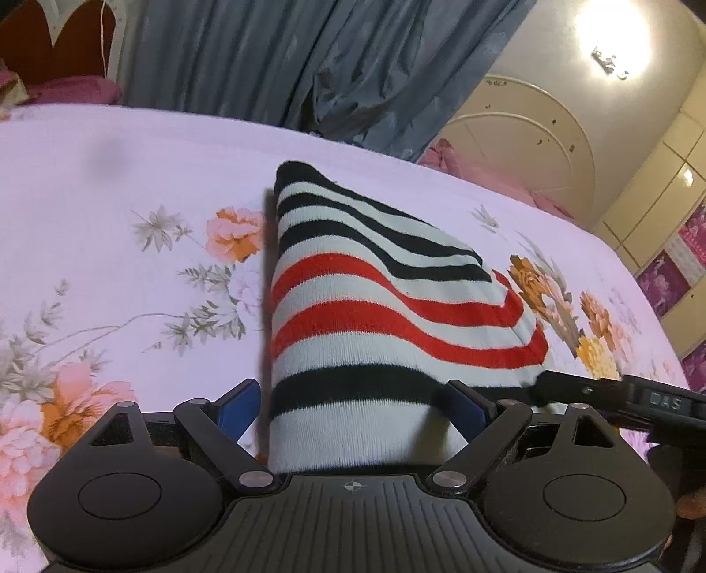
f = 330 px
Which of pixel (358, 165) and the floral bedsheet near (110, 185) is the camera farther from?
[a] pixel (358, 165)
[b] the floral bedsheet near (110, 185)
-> a
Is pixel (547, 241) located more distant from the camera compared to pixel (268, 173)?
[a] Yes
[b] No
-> a
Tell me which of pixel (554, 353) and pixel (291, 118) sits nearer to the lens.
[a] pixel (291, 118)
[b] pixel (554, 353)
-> b
